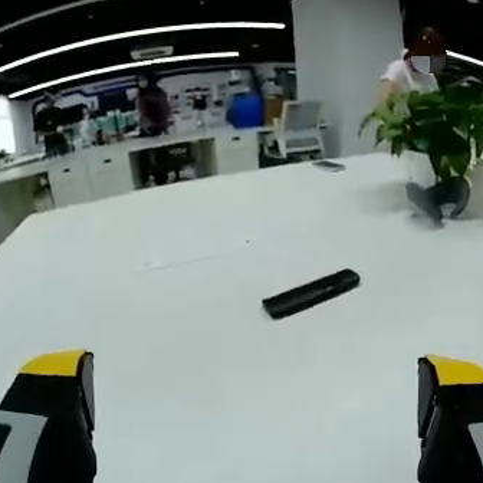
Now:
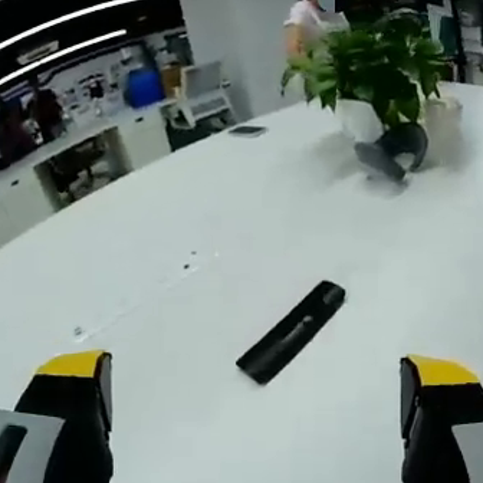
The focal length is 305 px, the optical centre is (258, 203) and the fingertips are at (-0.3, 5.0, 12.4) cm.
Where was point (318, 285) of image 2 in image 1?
[342, 270]
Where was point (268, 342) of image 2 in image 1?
[292, 294]
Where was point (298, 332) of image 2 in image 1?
[317, 294]
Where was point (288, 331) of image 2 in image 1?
[309, 291]
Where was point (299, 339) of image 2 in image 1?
[317, 298]
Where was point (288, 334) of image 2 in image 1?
[309, 293]
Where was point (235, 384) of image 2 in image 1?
[255, 317]
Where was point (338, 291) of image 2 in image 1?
[356, 278]
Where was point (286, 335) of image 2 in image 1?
[307, 293]
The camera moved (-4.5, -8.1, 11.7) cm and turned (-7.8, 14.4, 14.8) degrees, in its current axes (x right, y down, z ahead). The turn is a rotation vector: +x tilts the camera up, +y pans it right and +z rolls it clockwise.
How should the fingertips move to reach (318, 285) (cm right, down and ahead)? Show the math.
Same point in image 1: (342, 270)
Lens distortion: small
Without the rotation = (342, 270) rotated by (7.8, -14.4, -14.8) degrees = (272, 213)
Shift in y = 213 − 285 = -72 px
Pixels from centre = 213 − 203 = 10 px
Depth = (focal length × move down − pixels from centre × move ahead) ÷ shift = (305 × (-8.1) − 10 × 11.7) ÷ (-72) = (-2470.5 − 117) ÷ (-72) = -2587.5 ÷ (-72) = 35.9 cm
Right of the camera ≈ 7.3 cm
Down from the camera ≈ 10.0 cm
From the fingertips = (right, down, depth) − fingertips = (7.3, 10.0, 35.9) − (-0.3, 5.0, 12.4) = (7.6, 5.0, 23.5) cm
Between the fingers? no
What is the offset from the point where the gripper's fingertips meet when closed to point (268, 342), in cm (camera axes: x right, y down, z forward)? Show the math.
Same point in image 1: (292, 294)
Lens distortion: too large to triangulate
Depth by eye ≈ 30.3 cm
Right of the camera ≈ 1.0 cm
Down from the camera ≈ 14.9 cm
From the fingertips = (right, down, depth) − fingertips = (1.0, 14.9, 30.3) − (-0.3, 5.0, 12.4) = (1.3, 9.9, 17.9) cm
Between the fingers? no
